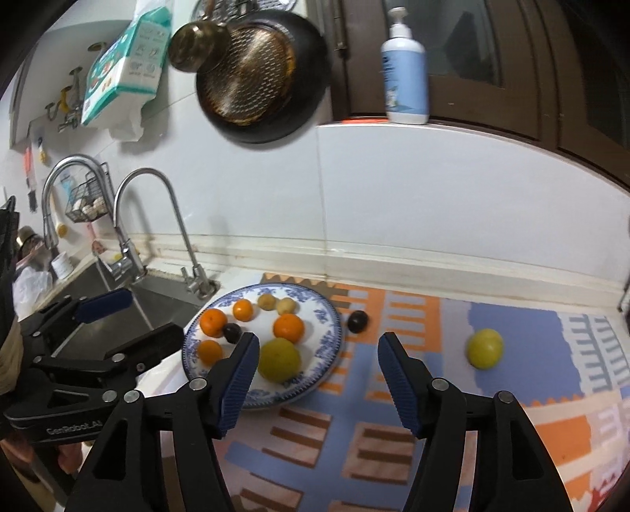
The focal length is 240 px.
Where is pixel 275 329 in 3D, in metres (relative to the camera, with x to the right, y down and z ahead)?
(-0.053, 0.072, 0.289)

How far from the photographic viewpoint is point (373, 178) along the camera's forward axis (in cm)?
31.5

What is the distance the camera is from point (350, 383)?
0.245 m

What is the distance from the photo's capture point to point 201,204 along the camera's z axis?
1.431 ft

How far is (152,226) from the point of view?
20.89 inches

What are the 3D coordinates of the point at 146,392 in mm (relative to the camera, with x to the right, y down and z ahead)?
(-228, 160, 231)

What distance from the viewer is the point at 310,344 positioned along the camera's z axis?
290mm

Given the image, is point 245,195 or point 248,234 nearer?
point 245,195

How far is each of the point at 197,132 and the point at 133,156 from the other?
251 millimetres

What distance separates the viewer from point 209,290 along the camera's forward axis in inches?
16.80

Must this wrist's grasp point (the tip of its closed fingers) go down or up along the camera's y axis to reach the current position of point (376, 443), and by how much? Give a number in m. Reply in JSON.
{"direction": "down", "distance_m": 0.126}

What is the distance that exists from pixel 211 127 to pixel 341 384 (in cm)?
43.4

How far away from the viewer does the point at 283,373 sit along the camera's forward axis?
23.0 centimetres

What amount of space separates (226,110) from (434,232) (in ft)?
1.163

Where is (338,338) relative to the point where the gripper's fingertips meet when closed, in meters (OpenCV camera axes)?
(0.022, 0.045, 0.156)

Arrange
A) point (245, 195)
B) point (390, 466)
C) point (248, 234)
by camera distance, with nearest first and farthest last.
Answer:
point (390, 466) → point (245, 195) → point (248, 234)

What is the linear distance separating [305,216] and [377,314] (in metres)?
0.189

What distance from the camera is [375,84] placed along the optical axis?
285 mm

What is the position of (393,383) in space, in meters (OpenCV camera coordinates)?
(0.031, 0.047, 0.090)

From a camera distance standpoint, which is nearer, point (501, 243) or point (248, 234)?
point (501, 243)

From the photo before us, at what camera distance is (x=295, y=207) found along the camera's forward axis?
38.0 centimetres

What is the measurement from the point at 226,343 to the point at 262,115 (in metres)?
0.310

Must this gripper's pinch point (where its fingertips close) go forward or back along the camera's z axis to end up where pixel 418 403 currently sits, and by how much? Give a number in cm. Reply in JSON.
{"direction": "back", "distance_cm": 6.2}

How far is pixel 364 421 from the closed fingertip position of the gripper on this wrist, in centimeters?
14.3

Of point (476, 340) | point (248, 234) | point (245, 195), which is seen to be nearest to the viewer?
point (476, 340)

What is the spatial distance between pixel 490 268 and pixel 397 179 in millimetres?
206

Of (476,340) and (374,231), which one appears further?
(374,231)
